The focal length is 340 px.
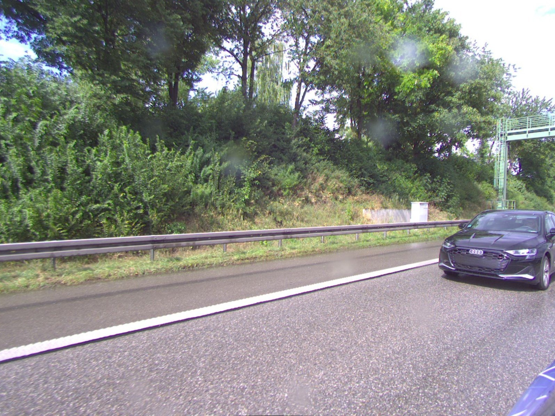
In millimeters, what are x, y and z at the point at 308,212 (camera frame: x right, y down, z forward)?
(1497, 196, 16595)

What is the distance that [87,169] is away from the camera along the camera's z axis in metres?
10.4

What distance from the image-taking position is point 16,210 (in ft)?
26.9

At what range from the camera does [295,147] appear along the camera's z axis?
1901 cm

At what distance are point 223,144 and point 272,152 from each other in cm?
488

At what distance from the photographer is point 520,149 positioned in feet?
170

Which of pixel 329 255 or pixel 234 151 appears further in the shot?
pixel 234 151

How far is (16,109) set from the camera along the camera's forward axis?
9566 millimetres

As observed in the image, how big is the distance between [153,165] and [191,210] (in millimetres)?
2779

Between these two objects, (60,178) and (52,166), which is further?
(60,178)

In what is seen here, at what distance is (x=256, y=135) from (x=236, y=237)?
10759 millimetres

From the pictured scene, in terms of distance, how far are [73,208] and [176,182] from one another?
3423mm

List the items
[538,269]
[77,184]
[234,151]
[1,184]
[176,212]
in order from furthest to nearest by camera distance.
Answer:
[234,151], [176,212], [77,184], [1,184], [538,269]

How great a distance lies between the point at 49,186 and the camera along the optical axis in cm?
906

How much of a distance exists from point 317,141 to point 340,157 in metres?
1.79

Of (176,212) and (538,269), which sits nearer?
(538,269)

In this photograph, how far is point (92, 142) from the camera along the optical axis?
1149 centimetres

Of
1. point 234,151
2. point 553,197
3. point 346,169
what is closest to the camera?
point 234,151

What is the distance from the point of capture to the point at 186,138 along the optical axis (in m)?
13.8

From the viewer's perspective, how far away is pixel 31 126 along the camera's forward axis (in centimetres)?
1002

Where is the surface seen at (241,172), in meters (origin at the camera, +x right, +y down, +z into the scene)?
(-1.43, -1.39, 13.72)

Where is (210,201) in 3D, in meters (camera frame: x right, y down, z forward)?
(-2.53, -0.22, 13.01)

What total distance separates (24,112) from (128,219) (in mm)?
3876
